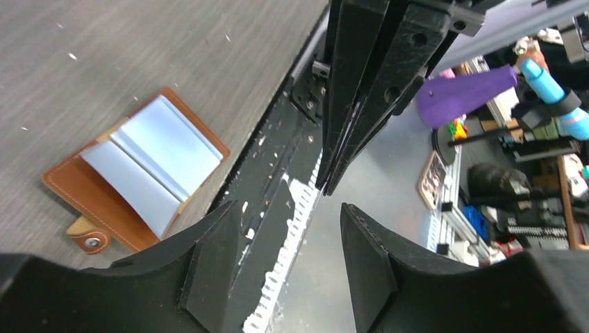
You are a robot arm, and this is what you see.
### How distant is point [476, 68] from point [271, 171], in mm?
About 934 millimeters.

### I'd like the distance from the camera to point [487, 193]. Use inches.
About 126 inches.

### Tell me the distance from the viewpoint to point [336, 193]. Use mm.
About 485 millimeters.

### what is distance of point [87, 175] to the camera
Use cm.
About 24 centimeters.

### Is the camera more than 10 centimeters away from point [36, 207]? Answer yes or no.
Yes.

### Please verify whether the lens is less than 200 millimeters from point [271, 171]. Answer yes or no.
No.

